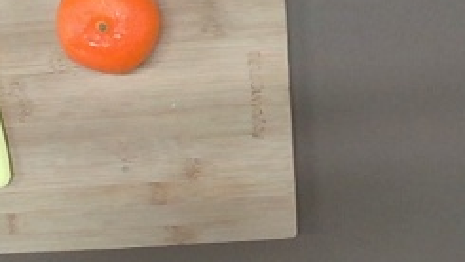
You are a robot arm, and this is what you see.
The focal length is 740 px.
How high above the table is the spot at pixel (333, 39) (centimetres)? 0.0 centimeters
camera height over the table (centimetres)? 58.0 centimeters
